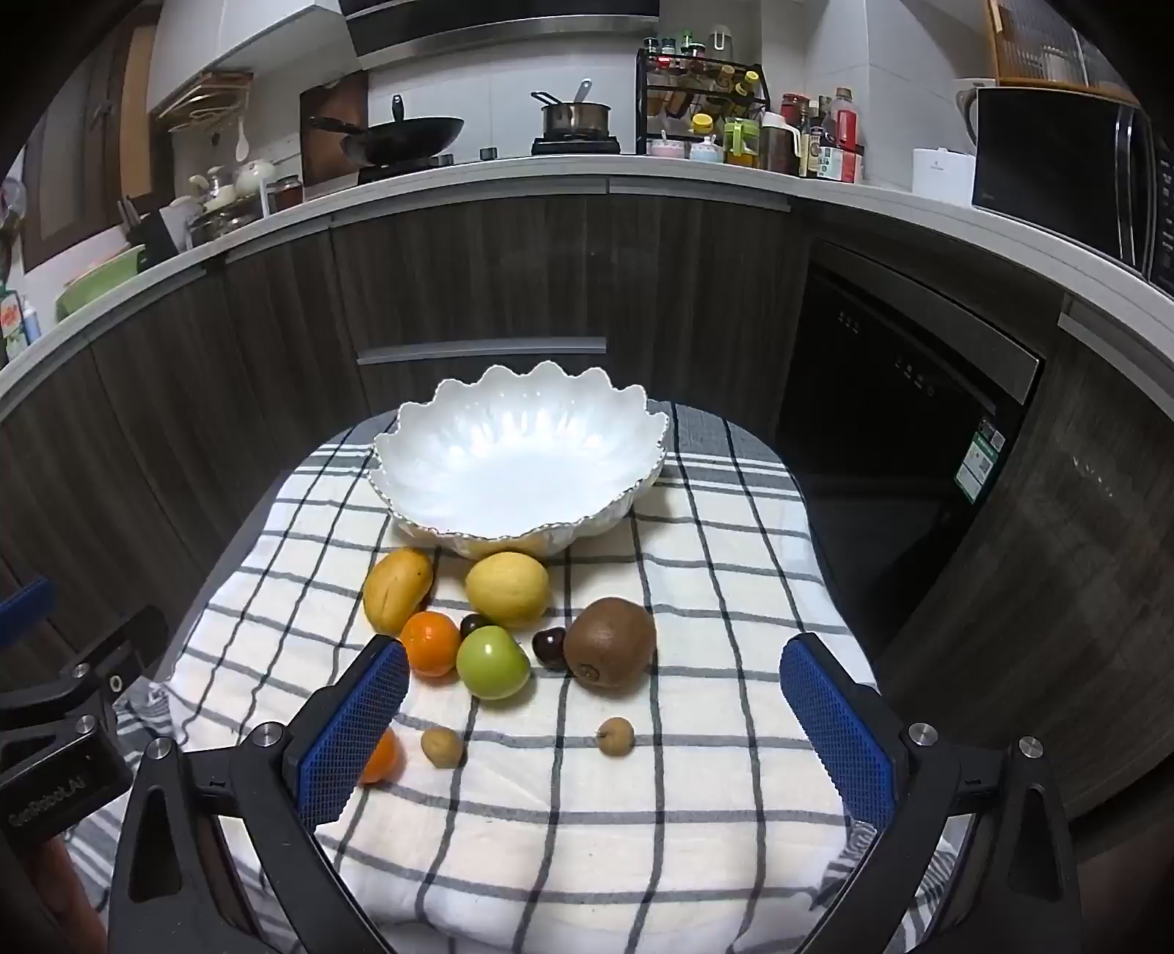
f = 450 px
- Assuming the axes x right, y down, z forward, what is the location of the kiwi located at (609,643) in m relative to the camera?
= 0.009, 0.084, 0.265
